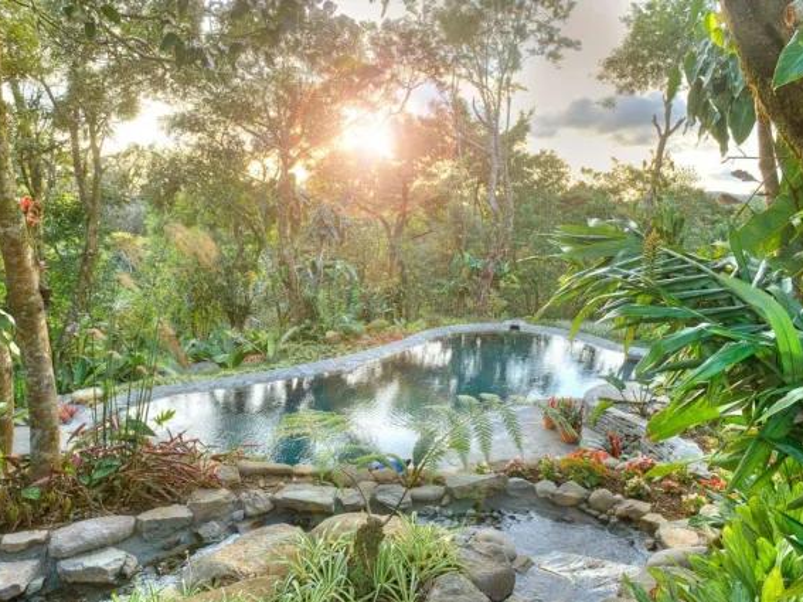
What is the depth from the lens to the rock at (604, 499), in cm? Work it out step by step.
Opposite edges: (590, 493), (616, 504)
Physical span across the line of sight ≈ 19.5 cm
Apparent span = √((616 - 590)² + (504 - 493)²) = 28 px
Focal length ≈ 570 px
Distance = focal length · physical span / apparent span = 570 · 19.5 / 28 = 397.0 cm
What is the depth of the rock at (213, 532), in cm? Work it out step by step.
Opposite edges: (195, 531), (228, 531)
Physical span across the line of sight ≈ 20.6 cm
Apparent span = 228 - 195 = 33 px
Distance = focal length · physical span / apparent span = 570 · 20.6 / 33 = 355.8 cm
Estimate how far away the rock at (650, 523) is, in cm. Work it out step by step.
Opposite edges: (642, 530), (659, 513)
Physical span across the line of sight ≈ 15.5 cm
Apparent span = √((659 - 642)² + (530 - 513)²) = 24 px
Distance = focal length · physical span / apparent span = 570 · 15.5 / 24 = 368.1 cm
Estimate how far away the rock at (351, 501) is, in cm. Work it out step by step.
Opposite edges: (336, 500), (364, 499)
Physical span across the line of sight ≈ 18.8 cm
Apparent span = √((364 - 336)² + (500 - 499)²) = 28 px
Distance = focal length · physical span / apparent span = 570 · 18.8 / 28 = 382.7 cm
